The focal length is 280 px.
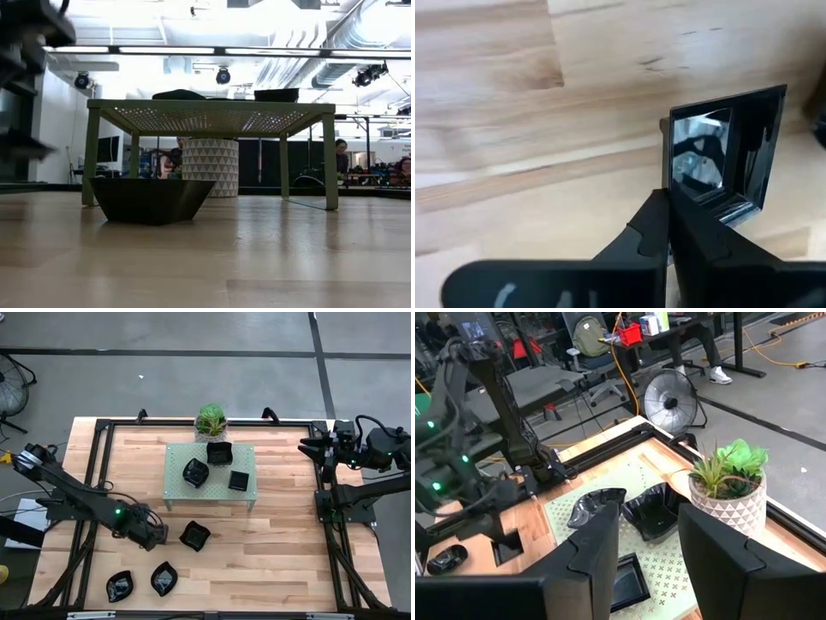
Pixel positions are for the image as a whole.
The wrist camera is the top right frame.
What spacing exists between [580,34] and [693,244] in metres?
0.126

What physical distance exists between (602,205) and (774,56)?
0.484 feet

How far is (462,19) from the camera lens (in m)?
0.142

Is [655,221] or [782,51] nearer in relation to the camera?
[655,221]

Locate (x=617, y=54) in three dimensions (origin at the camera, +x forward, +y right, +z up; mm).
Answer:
(157, -1, 56)

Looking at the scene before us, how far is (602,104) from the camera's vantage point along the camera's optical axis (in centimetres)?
16.5

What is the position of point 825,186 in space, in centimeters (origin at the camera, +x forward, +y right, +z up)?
(20.9, 16.6, -2.7)

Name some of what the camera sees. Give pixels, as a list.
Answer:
- small square black plate (725,163)

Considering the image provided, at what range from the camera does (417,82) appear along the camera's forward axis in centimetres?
15.0

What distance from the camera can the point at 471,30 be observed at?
14.4cm

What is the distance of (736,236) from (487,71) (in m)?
0.145

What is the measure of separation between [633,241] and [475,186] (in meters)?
0.141

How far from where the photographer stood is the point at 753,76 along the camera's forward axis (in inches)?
6.71

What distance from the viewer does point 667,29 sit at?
155 millimetres

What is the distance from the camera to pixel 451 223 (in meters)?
0.180

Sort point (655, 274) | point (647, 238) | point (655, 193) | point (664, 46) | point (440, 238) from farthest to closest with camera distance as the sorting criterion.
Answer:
point (440, 238) → point (664, 46) → point (655, 193) → point (647, 238) → point (655, 274)

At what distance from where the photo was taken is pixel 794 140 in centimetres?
19.1

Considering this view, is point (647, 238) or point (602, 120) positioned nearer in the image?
point (647, 238)
